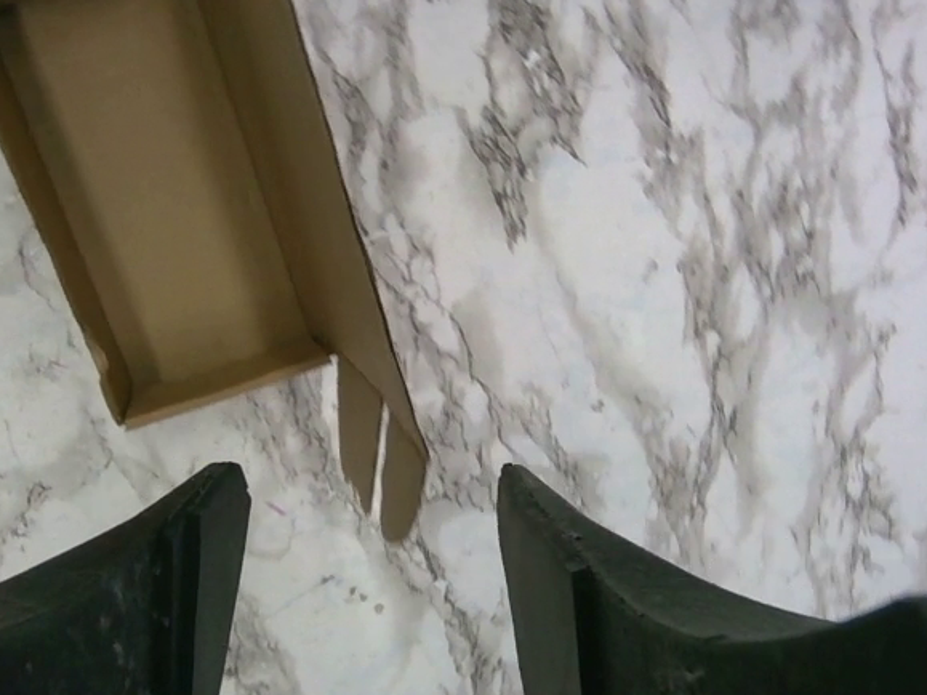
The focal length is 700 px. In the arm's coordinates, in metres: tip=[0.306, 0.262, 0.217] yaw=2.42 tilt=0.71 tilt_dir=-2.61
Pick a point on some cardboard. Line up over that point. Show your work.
Cardboard: pixel (148, 95)
Where the gripper would land: (281, 350)
Gap right in the image ≈ -0.053 m
Gap up in the image ≈ 0.113 m
Image right, in the arm's axes = (cos(yaw), sin(yaw)) = (cos(2.42), sin(2.42)) = (-0.751, 0.661)
Image up, in the arm's axes = (-sin(yaw), cos(yaw)) = (-0.661, -0.751)
Move = gap right * image right + gap up * image up = -0.053 * (-0.751, 0.661) + 0.113 * (-0.661, -0.751) = (-0.035, -0.120) m
Goal = tip + move = (0.306, 0.262) + (-0.035, -0.120) = (0.271, 0.142) m
Distance to move = sqrt((-0.035)^2 + (-0.120)^2) = 0.125 m
Already lined up (within 0.02 m)? 0.125 >= 0.02, so no
